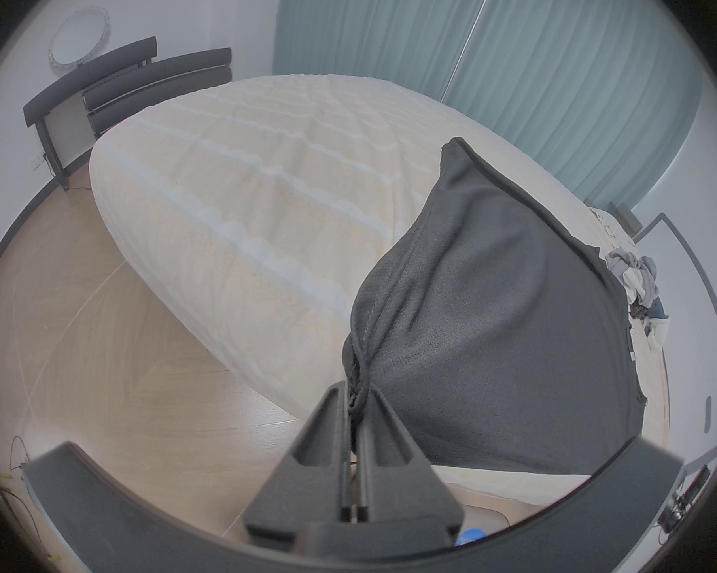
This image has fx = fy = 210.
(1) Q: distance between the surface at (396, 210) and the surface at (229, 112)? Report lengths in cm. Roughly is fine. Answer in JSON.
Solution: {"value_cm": 32}
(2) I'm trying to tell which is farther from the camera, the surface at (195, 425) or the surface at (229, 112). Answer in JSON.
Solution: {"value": "surface at (195, 425)"}
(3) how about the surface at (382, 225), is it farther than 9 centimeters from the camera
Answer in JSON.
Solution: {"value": true}
